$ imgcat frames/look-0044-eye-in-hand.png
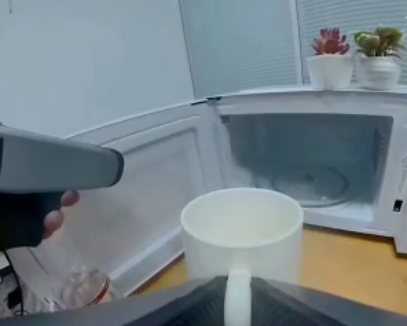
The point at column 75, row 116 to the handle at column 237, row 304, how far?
178.6 centimeters

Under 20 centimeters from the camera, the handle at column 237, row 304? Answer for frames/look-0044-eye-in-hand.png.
Yes.

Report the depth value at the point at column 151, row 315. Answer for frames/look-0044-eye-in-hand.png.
It's roughly 6.8 centimeters from the lens.

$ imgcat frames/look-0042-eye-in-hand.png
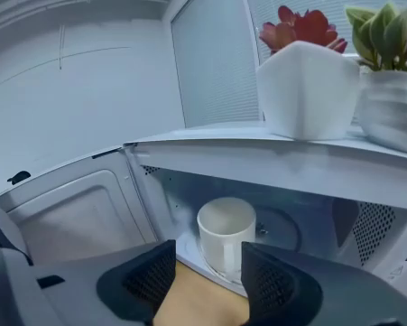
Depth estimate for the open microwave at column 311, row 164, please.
It's 6.5 centimeters away.

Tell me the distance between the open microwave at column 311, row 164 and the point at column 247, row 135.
Roughly 4.4 centimeters.

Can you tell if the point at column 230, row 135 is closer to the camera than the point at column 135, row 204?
Yes.

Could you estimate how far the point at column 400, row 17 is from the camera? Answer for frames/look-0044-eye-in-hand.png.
Its depth is about 48.6 centimeters.

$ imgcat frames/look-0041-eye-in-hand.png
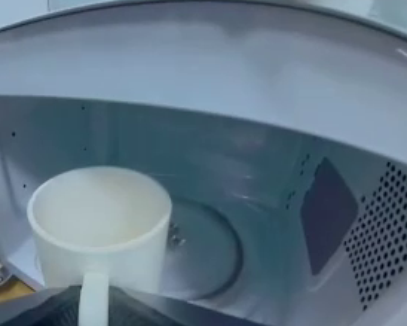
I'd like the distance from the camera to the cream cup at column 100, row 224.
Maybe 13.5 centimeters.

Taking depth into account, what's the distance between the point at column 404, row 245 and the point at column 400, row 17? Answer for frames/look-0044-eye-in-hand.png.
~87.4 centimeters

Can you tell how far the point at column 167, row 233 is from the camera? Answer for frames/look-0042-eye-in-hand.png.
I'd say 23.7 centimeters.

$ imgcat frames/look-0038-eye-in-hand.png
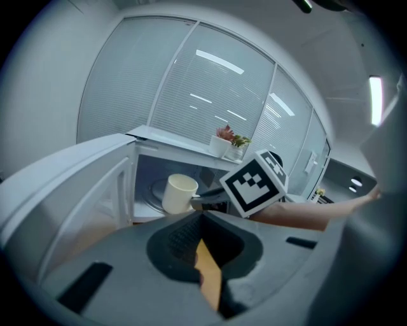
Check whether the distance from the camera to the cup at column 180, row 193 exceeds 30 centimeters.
No.

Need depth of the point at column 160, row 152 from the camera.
It's about 17.9 centimeters away.

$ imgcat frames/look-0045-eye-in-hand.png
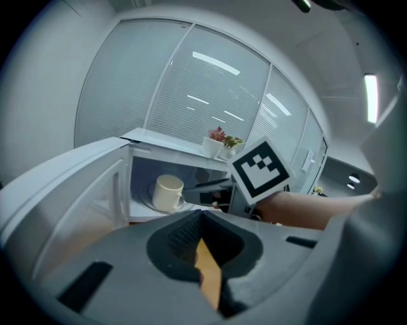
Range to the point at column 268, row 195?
Approximately 9.4 centimeters.

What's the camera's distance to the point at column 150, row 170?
The point at column 150, row 170 sits about 44.1 centimeters away.

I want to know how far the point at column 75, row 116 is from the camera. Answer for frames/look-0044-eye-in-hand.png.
About 150.7 centimeters.

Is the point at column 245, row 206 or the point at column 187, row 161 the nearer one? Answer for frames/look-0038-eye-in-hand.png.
The nearer one is the point at column 245, row 206.

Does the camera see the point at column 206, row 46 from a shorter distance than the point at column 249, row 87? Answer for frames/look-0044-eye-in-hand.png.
No.

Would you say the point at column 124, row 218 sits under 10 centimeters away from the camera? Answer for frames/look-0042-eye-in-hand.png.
No.

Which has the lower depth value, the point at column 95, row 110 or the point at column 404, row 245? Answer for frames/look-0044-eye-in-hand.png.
The point at column 404, row 245.

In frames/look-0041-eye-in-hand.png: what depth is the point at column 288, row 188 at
Estimated at 33.6 centimeters.

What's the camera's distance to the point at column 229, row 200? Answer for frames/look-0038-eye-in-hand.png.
14.2 centimeters.

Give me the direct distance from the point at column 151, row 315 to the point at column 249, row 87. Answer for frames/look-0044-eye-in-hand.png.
They're about 137.9 centimeters apart.

